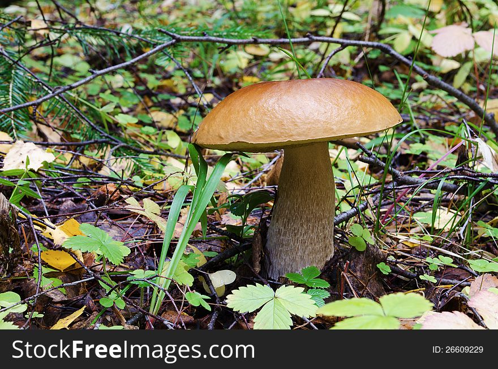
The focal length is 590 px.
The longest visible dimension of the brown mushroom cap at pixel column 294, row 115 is 4.4 inches.
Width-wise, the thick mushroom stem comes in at 1.6 inches.
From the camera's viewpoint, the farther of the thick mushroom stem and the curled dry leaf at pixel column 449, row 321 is the thick mushroom stem.
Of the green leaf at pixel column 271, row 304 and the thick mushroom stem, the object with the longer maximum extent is the thick mushroom stem.
